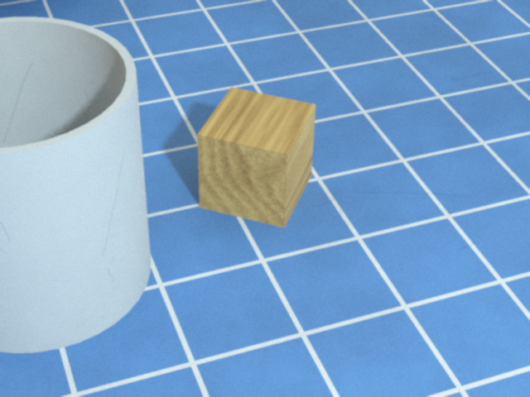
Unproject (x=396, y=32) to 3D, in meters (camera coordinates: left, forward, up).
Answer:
(-0.067, 0.483, 0.085)

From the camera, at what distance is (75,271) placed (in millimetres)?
296

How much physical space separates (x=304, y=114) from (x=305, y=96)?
76mm

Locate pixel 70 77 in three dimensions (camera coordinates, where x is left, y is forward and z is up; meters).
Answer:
(0.068, 0.331, 0.043)

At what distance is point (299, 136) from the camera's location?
0.351 m

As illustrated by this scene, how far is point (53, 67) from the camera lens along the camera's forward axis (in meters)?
0.330

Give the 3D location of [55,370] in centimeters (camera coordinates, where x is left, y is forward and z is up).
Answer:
(6.8, 30.5, -5.6)

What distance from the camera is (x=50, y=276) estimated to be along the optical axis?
292mm

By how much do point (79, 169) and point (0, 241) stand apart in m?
0.033

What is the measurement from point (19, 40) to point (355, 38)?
0.669 ft

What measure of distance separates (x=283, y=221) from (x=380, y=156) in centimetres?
6.3

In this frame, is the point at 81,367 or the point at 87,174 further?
the point at 81,367

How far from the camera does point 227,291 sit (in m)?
0.334

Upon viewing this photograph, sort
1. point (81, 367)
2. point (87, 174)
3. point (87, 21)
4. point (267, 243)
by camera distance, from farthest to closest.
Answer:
point (87, 21)
point (267, 243)
point (81, 367)
point (87, 174)

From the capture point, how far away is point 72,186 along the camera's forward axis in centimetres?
27.6

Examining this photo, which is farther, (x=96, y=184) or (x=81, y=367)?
(x=81, y=367)

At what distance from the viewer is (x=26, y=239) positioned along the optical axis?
280 mm

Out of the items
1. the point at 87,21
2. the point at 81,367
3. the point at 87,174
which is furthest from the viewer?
the point at 87,21

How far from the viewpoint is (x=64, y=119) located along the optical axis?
0.343 metres

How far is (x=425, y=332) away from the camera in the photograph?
32.1 centimetres

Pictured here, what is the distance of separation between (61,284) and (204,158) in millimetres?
83

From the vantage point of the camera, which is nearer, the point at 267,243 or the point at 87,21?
the point at 267,243

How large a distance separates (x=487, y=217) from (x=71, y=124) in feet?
0.537
